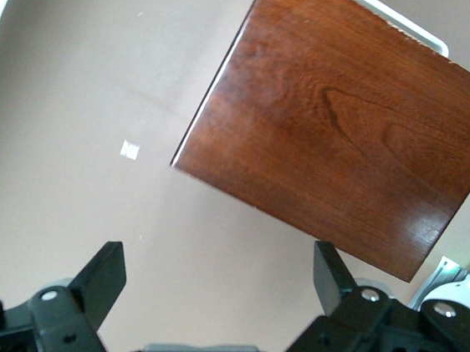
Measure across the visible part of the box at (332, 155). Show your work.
Actual span ≈ 25.1 cm
Edge pixels: (296, 226), (397, 31)
Span in pixels = √((397 - 296)² + (226 - 31)²) = 220 px
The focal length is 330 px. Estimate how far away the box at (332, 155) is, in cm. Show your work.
Depth = focal length · actual span / span in pixels = 330 · 25.1 / 220 = 37.6 cm
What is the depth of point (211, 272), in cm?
62.3
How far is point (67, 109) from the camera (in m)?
0.560
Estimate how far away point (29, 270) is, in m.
0.608
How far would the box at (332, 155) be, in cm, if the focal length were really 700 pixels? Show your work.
Depth = focal length · actual span / span in pixels = 700 · 25.1 / 220 = 79.9 cm
